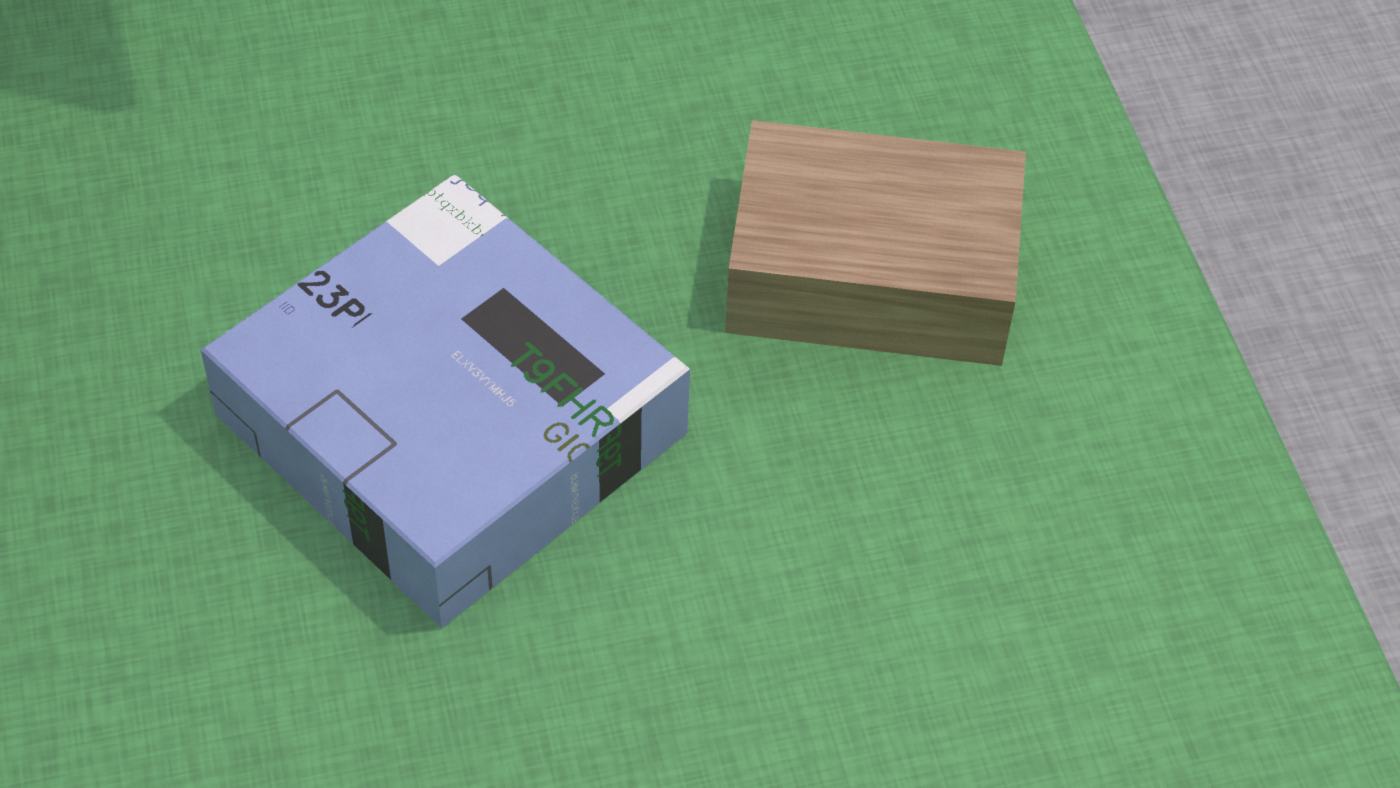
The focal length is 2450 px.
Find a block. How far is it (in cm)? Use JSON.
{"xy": [876, 243], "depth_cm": 62.2}
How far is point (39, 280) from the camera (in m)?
0.64
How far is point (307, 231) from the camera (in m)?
0.65
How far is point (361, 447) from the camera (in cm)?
57.9
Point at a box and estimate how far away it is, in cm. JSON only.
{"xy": [448, 396], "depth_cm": 58.8}
